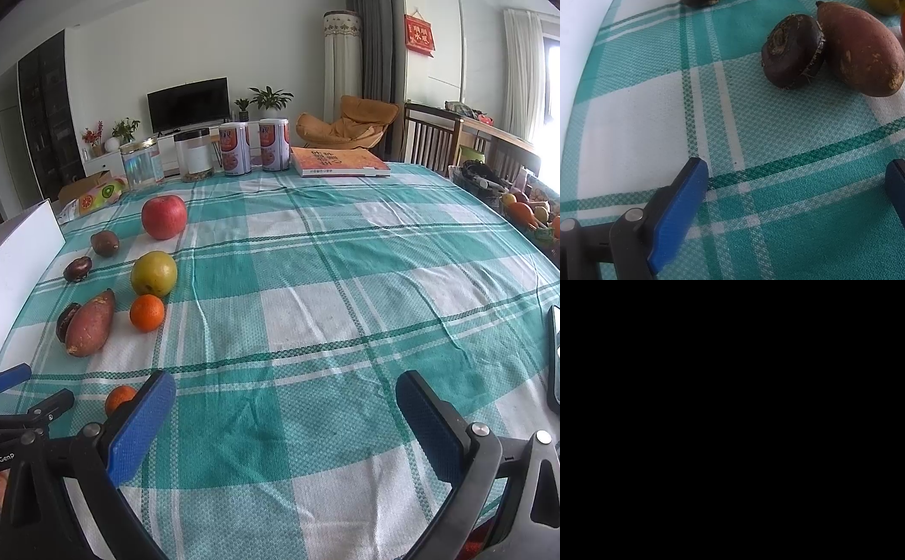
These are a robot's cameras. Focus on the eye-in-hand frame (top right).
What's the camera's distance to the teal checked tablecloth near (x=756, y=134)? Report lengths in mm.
Approximately 134 millimeters.
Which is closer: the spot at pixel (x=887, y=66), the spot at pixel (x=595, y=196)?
The spot at pixel (x=887, y=66).
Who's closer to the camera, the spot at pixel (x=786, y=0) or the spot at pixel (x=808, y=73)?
The spot at pixel (x=808, y=73).
